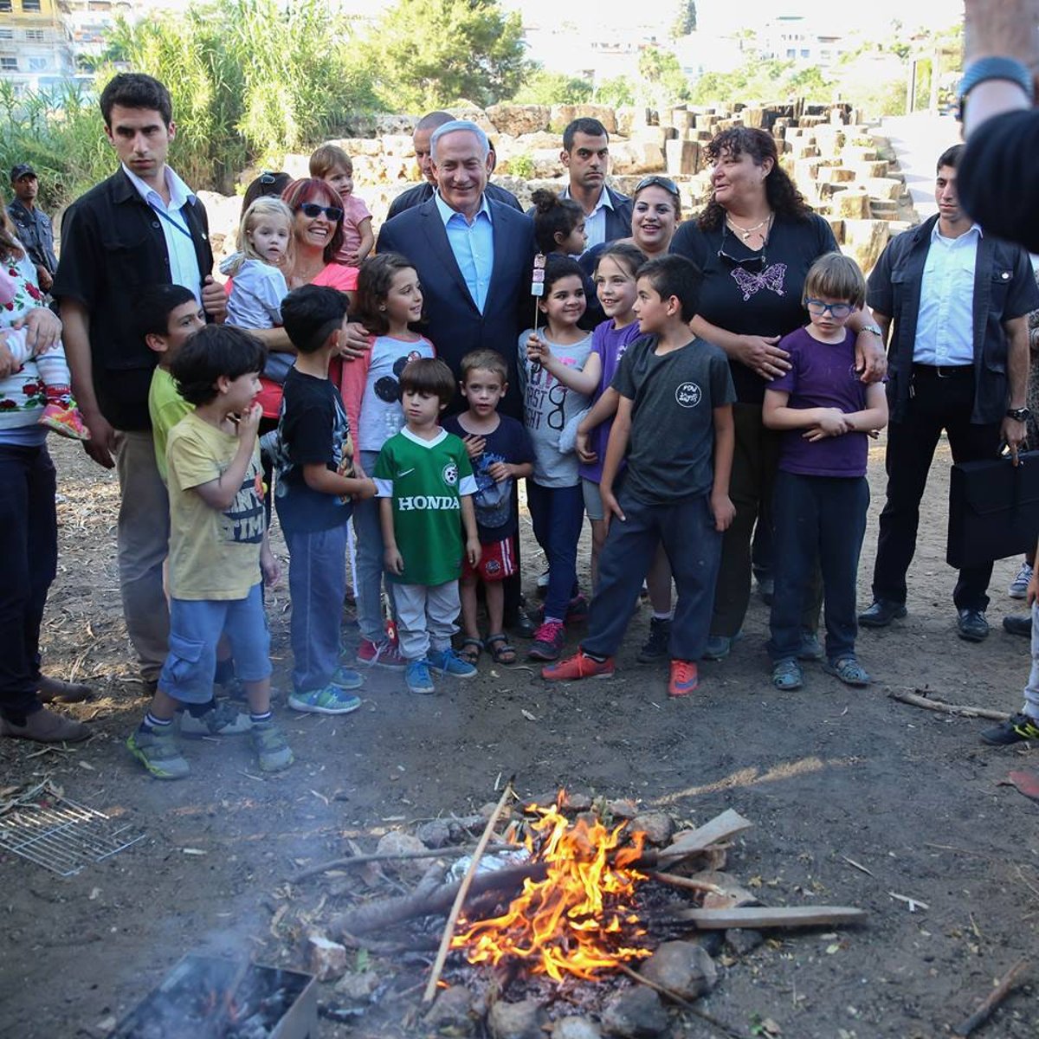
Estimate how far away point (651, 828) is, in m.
3.46
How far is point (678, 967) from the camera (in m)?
2.84
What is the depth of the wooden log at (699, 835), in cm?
341.4
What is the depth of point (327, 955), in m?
2.85
